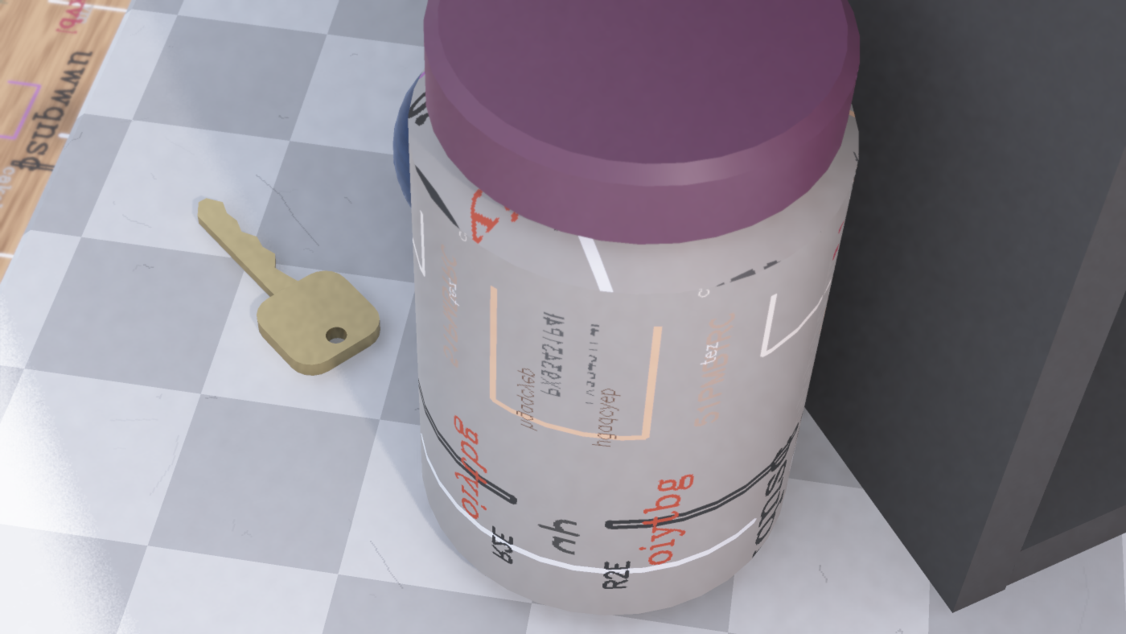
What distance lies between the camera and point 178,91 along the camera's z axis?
399 millimetres

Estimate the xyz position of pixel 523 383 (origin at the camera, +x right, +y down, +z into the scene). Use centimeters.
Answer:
(-0.6, 1.0, 27.1)

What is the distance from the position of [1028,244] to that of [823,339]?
74 millimetres

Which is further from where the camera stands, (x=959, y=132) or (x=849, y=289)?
(x=849, y=289)

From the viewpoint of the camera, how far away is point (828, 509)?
335 mm

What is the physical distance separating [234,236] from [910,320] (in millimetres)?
139

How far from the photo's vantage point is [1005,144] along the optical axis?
26.0 centimetres

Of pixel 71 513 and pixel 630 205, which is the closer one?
pixel 630 205

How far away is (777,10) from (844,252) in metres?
0.07

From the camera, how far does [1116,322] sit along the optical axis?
13.85 inches

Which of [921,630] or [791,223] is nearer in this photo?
[791,223]

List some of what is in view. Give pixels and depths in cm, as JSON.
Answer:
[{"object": "key", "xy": [296, 303], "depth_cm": 35.8}]

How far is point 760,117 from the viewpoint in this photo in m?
0.24

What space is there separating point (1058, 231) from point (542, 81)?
2.90 inches

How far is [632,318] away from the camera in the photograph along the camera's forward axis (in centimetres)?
25.4

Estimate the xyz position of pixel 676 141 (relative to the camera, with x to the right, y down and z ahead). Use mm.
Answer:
(15, -23, 240)

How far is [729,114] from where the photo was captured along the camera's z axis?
9.60 inches

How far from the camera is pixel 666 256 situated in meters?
0.25
